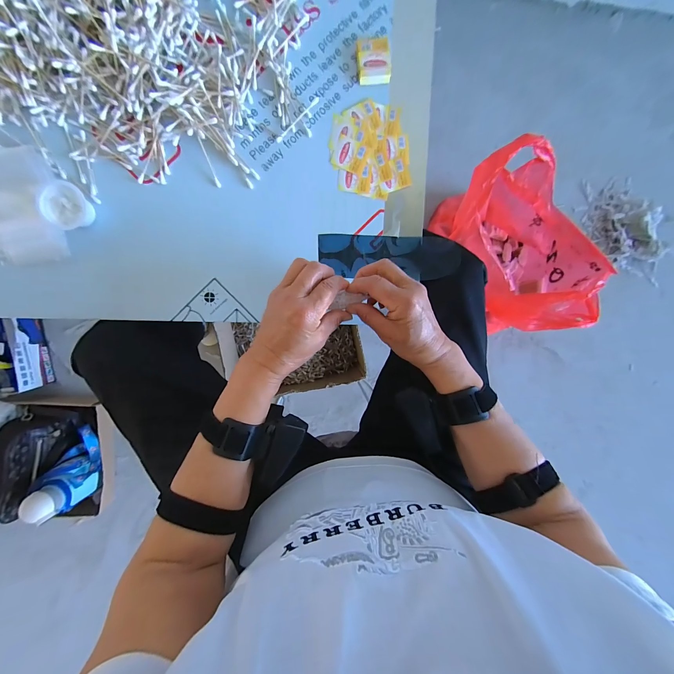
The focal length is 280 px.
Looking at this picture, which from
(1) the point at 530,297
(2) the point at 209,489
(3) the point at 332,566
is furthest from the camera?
(1) the point at 530,297

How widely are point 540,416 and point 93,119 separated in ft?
4.341

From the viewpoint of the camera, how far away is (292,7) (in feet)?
1.151

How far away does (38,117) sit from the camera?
12.97 inches

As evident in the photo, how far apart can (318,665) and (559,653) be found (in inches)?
4.75

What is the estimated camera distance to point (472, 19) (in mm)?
802

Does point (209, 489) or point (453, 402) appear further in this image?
point (453, 402)

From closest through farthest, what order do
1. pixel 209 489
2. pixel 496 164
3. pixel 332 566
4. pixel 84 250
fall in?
pixel 332 566, pixel 209 489, pixel 84 250, pixel 496 164

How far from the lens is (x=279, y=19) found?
35.0 cm

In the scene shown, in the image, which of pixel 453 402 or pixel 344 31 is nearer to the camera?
pixel 453 402

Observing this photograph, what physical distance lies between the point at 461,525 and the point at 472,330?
0.248 meters

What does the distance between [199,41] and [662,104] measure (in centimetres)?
129.8

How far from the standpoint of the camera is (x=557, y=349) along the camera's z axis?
2.977 feet

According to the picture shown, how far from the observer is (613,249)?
0.907 m

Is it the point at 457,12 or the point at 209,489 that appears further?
the point at 457,12

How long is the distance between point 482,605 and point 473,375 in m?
0.194

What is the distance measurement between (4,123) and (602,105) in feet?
4.530

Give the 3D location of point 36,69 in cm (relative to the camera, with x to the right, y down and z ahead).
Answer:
(-33.5, -29.9, 31.8)

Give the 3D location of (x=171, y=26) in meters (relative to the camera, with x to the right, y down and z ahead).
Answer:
(-0.187, -0.352, 0.322)

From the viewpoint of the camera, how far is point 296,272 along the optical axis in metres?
0.292

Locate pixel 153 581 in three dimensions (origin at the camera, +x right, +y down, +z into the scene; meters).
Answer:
(-0.142, 0.189, 0.220)

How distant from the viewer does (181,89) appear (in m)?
0.337

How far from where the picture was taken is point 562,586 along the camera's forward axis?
0.559 feet
